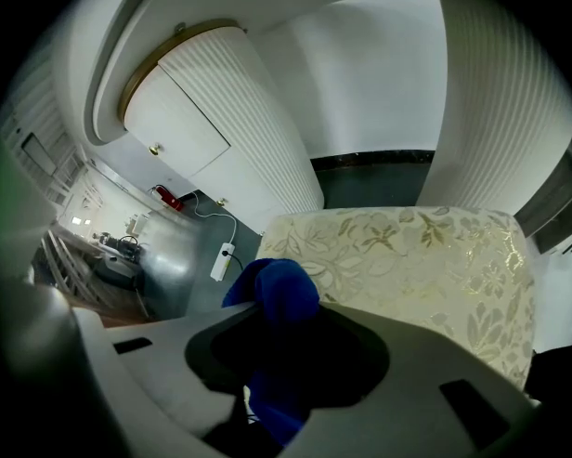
the spot at (279,102) z distance from camera (meters) = 0.288
farther from camera (the spot at (411,292) vs the spot at (178,233)) = spot at (178,233)
estimated depth of the spot at (236,115) (meters) = 0.230
the spot at (163,182) depth (meters) = 1.262
depth to the spot at (196,246) (meters) = 1.041
the spot at (182,117) depth from viewpoint (meters) = 0.190
